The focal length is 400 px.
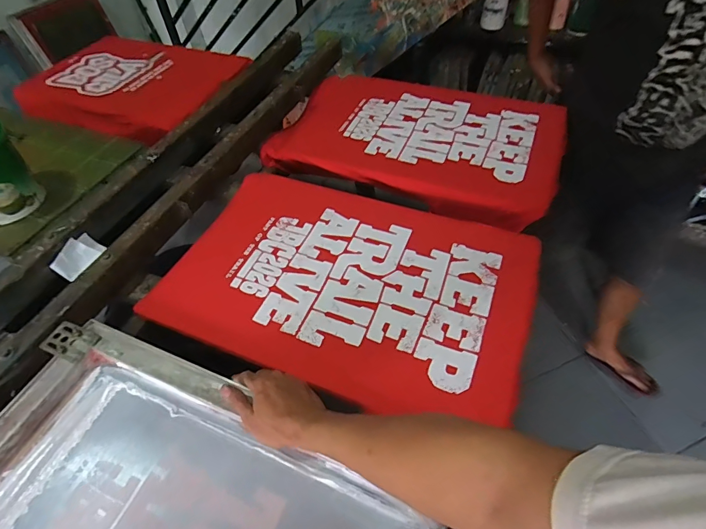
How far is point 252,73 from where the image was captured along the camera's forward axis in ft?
3.731

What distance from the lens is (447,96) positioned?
41.48 inches

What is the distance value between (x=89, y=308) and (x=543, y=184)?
861mm

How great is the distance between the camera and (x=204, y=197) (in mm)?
845

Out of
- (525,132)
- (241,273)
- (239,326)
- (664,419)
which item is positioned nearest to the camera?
(239,326)

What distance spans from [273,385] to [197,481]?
15.3 cm

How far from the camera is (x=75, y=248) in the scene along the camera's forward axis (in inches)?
30.29

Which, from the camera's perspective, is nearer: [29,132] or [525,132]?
[525,132]

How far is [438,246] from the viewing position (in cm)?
74.3

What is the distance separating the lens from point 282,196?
2.772ft

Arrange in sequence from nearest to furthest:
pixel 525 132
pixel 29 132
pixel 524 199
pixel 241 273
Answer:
pixel 241 273 → pixel 524 199 → pixel 525 132 → pixel 29 132

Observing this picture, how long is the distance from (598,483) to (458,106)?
0.960 m

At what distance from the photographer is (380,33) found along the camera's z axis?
169.4cm

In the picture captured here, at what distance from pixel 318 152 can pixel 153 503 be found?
29.01 inches

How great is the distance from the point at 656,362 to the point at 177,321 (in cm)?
174.6

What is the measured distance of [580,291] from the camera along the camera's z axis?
5.558 ft

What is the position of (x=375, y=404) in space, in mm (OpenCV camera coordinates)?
(32, 199, 571)

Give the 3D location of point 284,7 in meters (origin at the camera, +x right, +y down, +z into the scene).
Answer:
(-0.404, -1.519, 2.384)

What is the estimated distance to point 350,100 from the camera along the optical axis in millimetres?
1103

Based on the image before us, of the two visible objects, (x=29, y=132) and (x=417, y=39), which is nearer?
(x=29, y=132)

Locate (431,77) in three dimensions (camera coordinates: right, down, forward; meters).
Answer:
(0.359, -0.854, 1.844)

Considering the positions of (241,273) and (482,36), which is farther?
(482,36)

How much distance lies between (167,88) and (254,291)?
834mm
